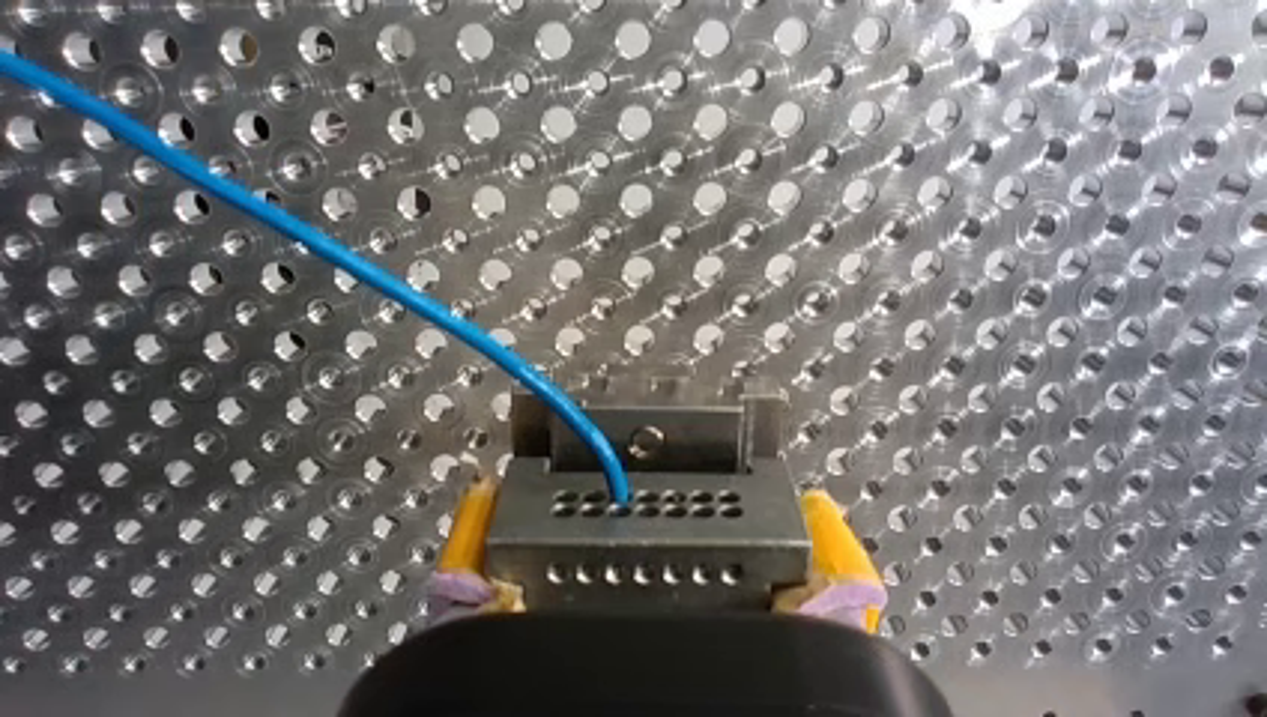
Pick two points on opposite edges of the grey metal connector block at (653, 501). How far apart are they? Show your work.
Physical span ≈ 4.1 cm
Endpoints: (494, 501), (799, 501)
Apparent span = 799 − 494 = 305 px
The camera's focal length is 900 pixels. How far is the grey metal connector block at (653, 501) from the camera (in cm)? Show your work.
Depth = focal length × physical span ÷ apparent span = 900 × 4.1 ÷ 305 = 12.1 cm
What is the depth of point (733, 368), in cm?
26.1
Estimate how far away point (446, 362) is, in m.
0.26
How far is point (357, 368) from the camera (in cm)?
26.1
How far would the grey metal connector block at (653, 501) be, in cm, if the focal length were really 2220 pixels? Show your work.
Depth = focal length × physical span ÷ apparent span = 2220 × 4.1 ÷ 305 = 29.8 cm
